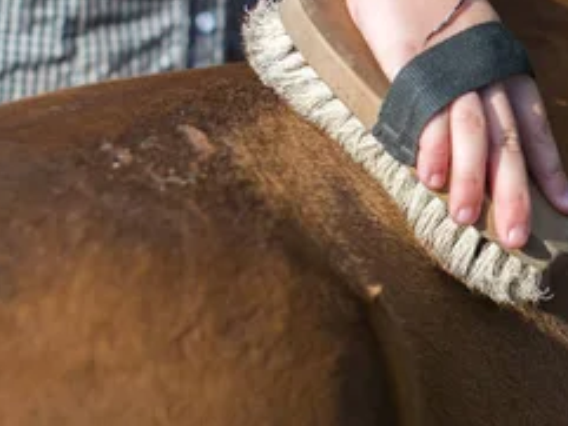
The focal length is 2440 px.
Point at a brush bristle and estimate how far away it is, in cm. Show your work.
Location: (385, 168)
Endpoints: (243, 22), (522, 304)
Span in pixels = √((522 − 243)² + (304 − 22)²) = 397 px
True span ≈ 18.3 cm
Distance from the camera = focal length × true span / span in pixels = 2440 × 18.3 / 397 = 112.5 cm
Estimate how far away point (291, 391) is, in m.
1.02
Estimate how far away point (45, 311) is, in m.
1.00
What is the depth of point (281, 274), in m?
1.05
